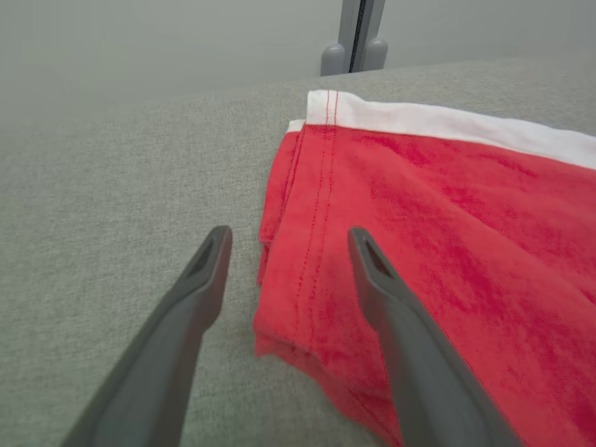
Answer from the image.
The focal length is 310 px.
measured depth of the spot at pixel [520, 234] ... 5.0 in.
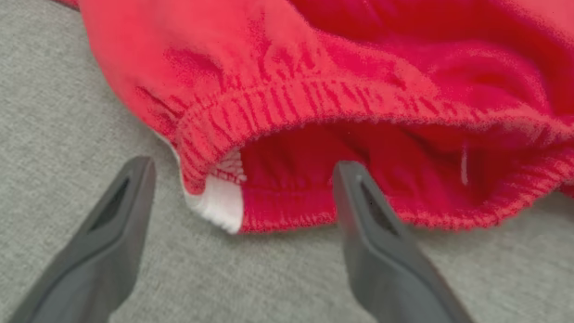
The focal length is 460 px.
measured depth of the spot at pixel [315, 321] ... 4.6 in.
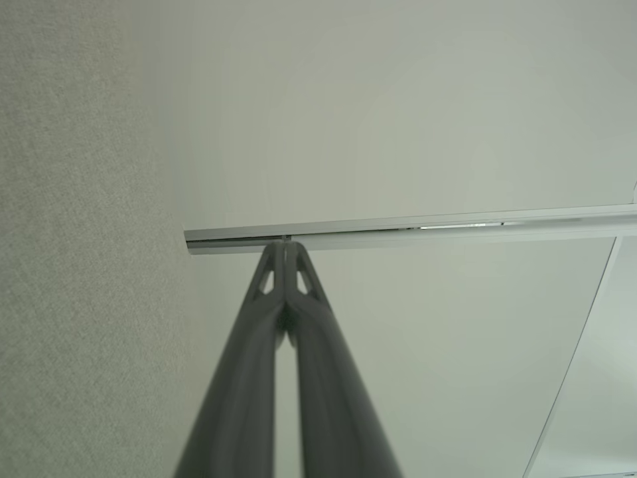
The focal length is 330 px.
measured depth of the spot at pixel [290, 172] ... 23.8 in.
